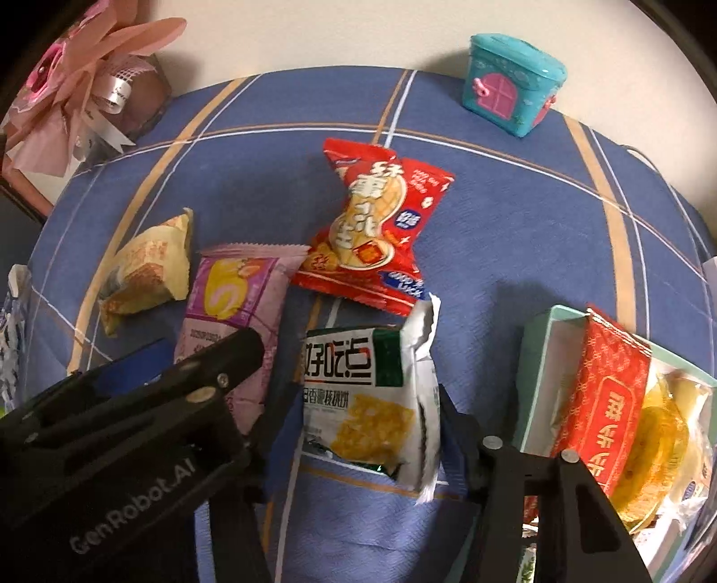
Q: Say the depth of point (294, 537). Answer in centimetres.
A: 10.8 centimetres
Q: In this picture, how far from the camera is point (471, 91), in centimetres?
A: 17.2 centimetres
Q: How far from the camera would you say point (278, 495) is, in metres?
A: 0.116 metres
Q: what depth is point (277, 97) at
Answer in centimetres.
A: 21.2 centimetres
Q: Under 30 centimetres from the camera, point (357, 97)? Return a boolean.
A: true
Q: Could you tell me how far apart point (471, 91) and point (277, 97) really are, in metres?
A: 0.194 metres
